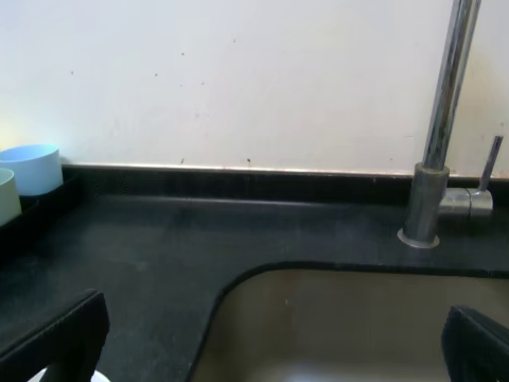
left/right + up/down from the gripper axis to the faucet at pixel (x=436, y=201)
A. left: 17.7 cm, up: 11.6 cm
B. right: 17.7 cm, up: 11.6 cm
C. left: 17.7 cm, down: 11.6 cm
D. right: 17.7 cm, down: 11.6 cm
D
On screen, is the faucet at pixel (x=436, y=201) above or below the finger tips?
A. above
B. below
A
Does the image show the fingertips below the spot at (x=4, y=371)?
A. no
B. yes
A
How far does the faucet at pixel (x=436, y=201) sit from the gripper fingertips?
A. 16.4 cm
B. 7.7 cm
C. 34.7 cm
C
